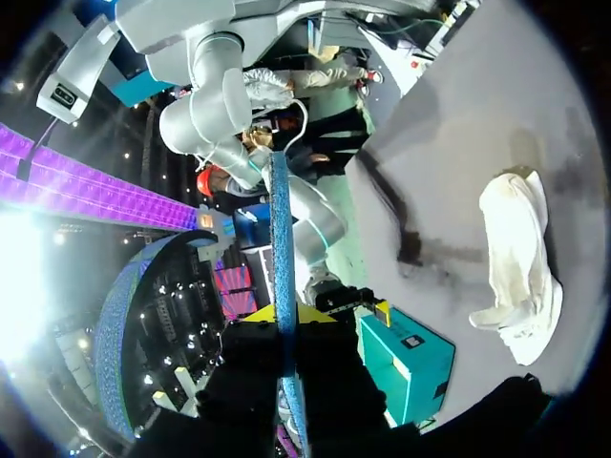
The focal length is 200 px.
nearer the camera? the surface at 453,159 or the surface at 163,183 The surface at 453,159.
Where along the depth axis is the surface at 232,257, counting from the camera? 6.88 m.
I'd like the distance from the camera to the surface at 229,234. 6.89 m.
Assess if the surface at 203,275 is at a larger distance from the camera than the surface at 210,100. Yes.
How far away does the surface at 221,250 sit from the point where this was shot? 6.88 m.
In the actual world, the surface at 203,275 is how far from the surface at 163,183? 3.54 m.
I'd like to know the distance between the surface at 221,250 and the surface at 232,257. 0.46 m.
